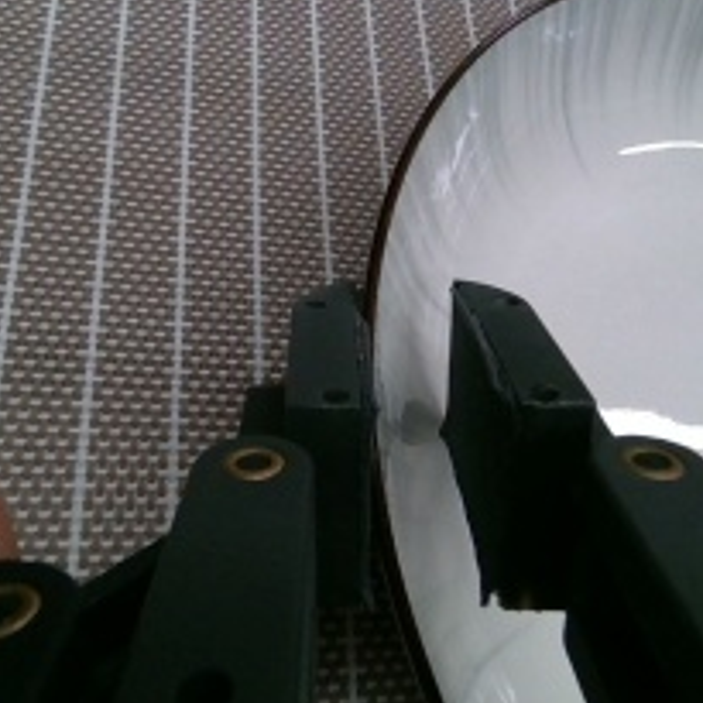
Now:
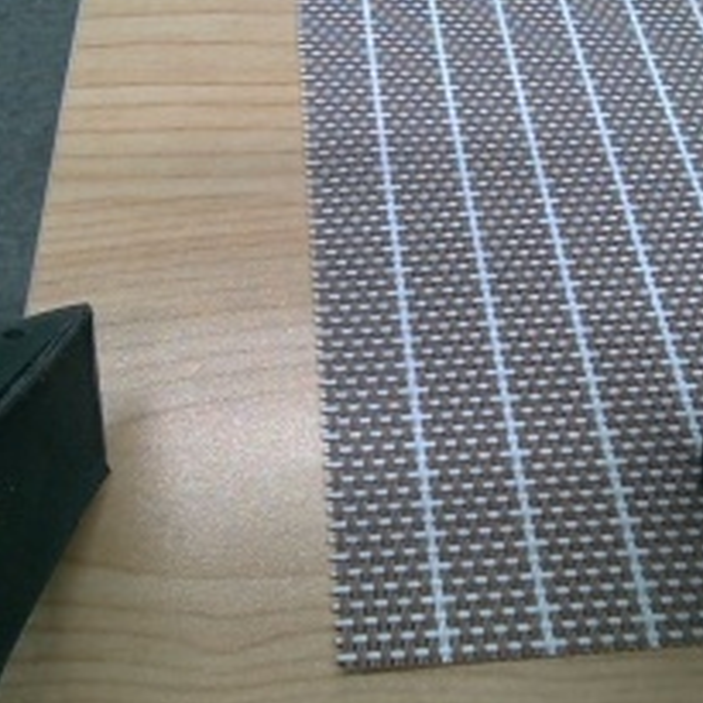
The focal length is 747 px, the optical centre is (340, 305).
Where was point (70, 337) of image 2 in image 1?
on the gripper
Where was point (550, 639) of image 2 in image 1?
out of view
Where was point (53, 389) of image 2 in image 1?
on the gripper
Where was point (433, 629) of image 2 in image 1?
out of view
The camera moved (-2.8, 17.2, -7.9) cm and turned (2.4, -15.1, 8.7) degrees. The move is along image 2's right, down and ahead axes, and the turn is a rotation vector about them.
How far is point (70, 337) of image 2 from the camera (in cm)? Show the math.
Match in image 1: it moves with the camera, so can't triangulate
Depth ≈ 8.3 cm
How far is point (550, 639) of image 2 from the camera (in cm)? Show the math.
Match in image 1: out of view, so can't triangulate
Depth ≈ 9.1 cm
